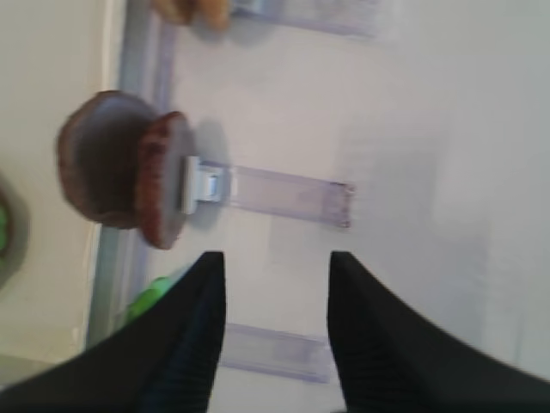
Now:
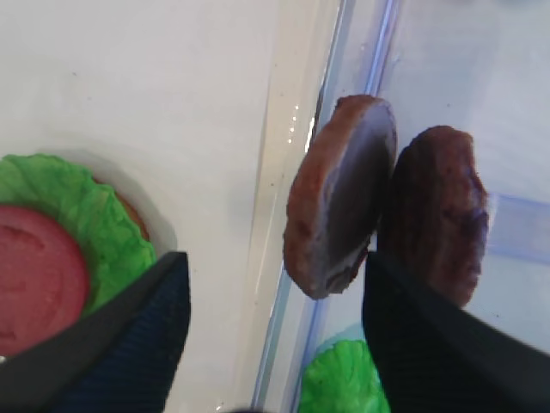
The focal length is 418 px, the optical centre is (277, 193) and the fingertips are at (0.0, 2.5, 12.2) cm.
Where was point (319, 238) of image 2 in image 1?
[71, 169]
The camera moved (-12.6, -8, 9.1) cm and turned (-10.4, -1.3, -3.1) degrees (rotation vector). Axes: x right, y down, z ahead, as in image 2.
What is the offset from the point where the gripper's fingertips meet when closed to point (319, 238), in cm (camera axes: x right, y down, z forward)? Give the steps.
In image 1: (71, 169)
Lens distortion: small
Without the rotation = (71, 169) rotated by (10.4, 1.3, 3.1) degrees = (80, 81)
Disparity in x = 80 - 319 = -239 px
Pixels from centre = 80 - 277 = -197 px
Depth = (focal length * move right - pixels from centre * move ahead) / disparity = (418 * (-12.6) - (-197) * 9.1) / (-239) = (-5266.8 - (-1792.7)) / (-239) = -3474.1 / (-239) = 14.5 cm
Right of the camera = (x - centre x) * depth / focal length = (319 - 277) * 14.5 / 418 = 1.5 cm
Down from the camera = (y - centre y) * depth / focal length = (238 - 193) * 14.5 / 418 = 1.6 cm
Offset = (right, down, depth) - fingertips = (1.5, 1.6, 14.5) - (0.0, 2.5, 12.2) = (1.5, -0.9, 2.3) cm
Is that point where the fingertips would close? no
